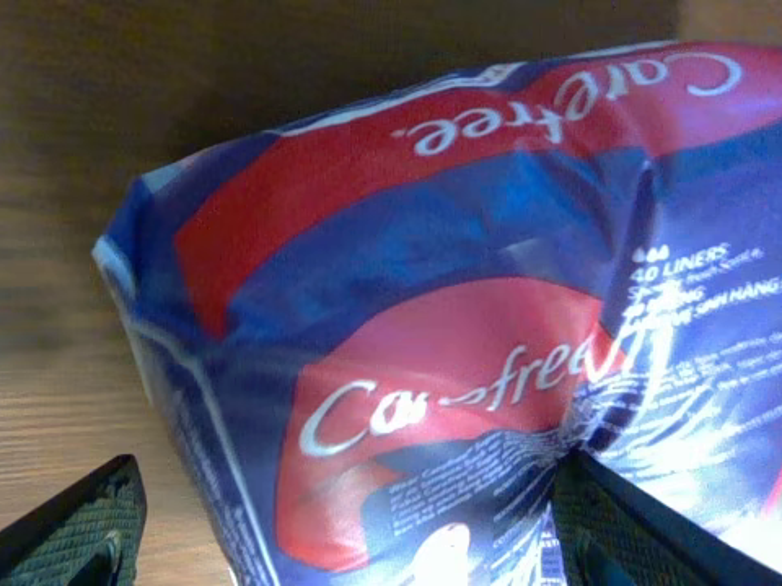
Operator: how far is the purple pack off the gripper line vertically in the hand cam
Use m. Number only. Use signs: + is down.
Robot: -0.044
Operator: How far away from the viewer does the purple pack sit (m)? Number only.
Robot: 0.069
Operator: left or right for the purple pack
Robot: right
